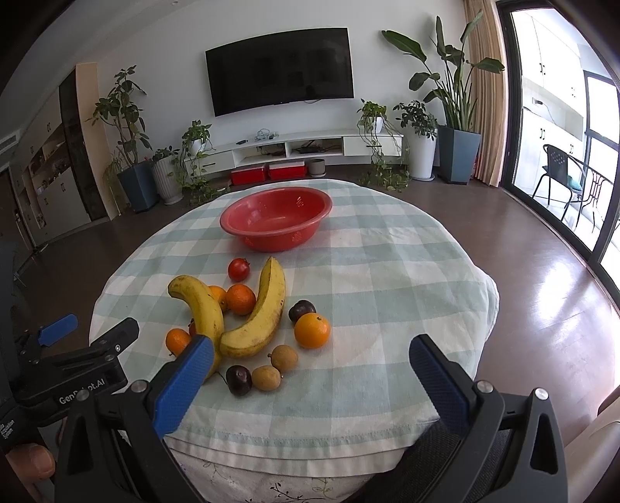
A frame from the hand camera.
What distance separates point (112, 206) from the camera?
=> 216.4 cm
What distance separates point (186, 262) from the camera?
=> 35.6 cm
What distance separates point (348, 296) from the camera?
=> 26.9 cm
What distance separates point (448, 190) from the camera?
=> 177.9 cm
